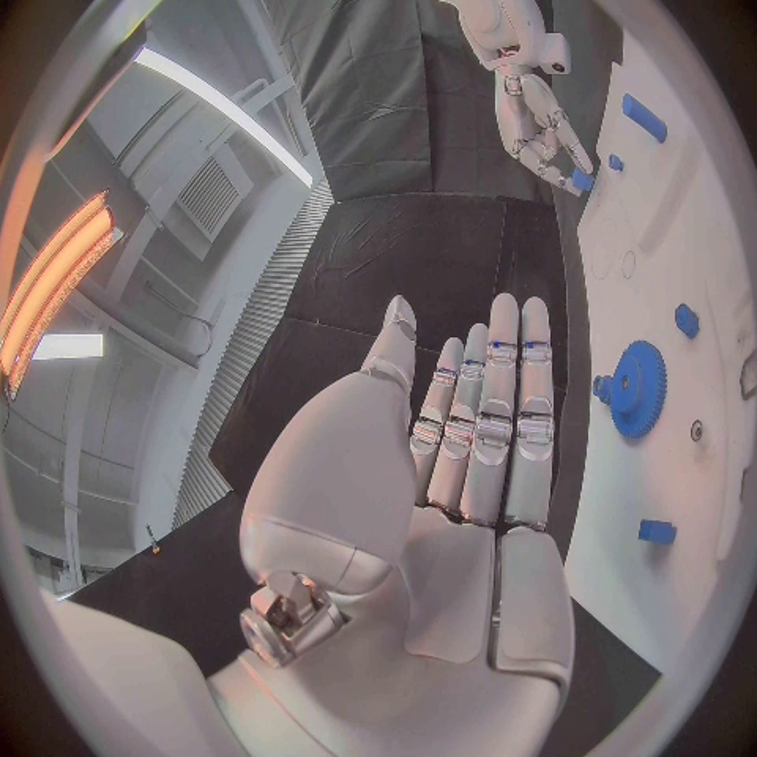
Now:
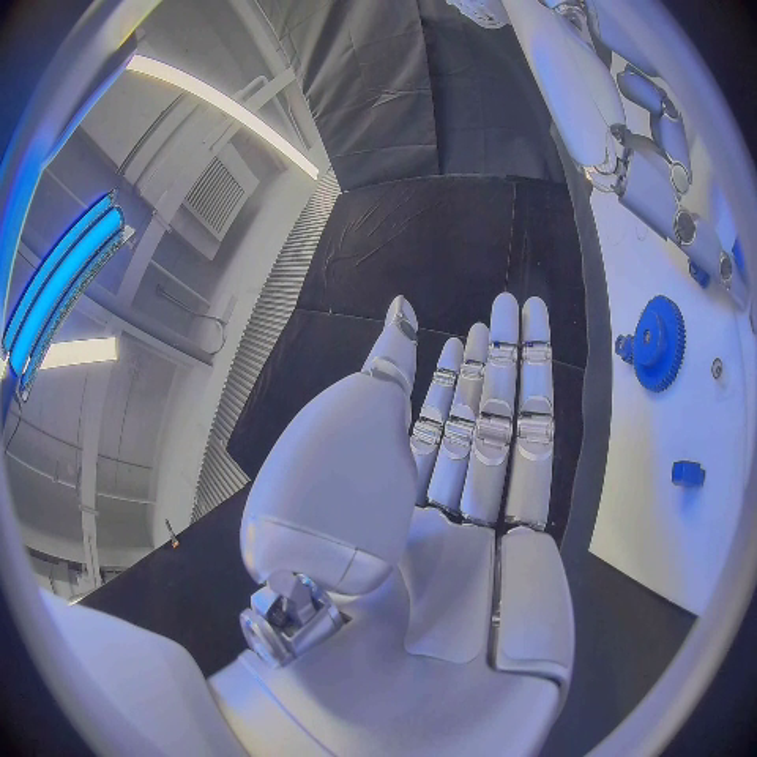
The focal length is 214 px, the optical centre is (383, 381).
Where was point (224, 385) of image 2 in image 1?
[209, 389]
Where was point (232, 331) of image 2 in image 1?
[219, 335]
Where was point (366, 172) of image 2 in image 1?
[360, 184]
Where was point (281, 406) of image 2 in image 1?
[265, 415]
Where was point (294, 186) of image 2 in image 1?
[287, 193]
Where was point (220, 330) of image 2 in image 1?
[207, 332]
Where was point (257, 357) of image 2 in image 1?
[243, 363]
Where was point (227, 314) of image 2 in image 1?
[215, 317]
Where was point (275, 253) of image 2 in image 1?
[265, 258]
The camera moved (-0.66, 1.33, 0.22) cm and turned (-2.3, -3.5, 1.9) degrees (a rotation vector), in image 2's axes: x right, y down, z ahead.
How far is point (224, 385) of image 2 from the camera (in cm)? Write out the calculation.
In image 1: (209, 389)
Lens distortion: too large to triangulate
Depth ~ 130.0 cm
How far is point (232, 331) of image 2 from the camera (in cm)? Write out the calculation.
In image 1: (219, 335)
Lens distortion: too large to triangulate
Depth ~ 138.5 cm
